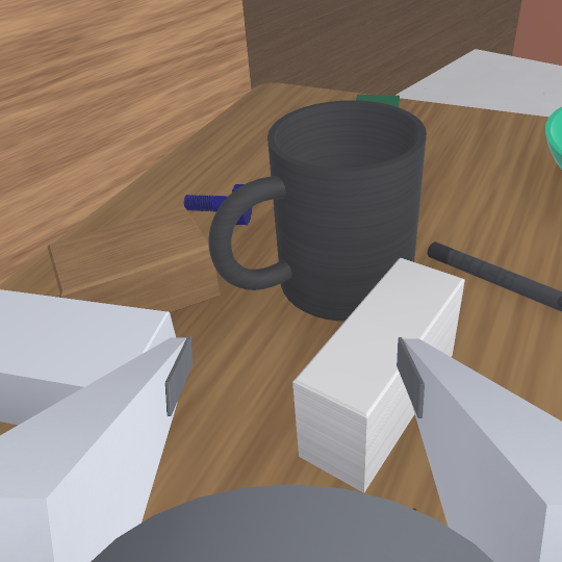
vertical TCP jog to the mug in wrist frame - up: 29 mm
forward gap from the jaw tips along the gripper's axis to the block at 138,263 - 109 mm
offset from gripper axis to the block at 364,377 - right: 24 mm / down: 19 mm
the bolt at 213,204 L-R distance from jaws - left: 48 mm
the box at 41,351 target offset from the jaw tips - left: 100 mm / down: 24 mm / forward: 56 mm
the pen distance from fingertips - 164 mm
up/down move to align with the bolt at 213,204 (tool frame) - up: 15 mm
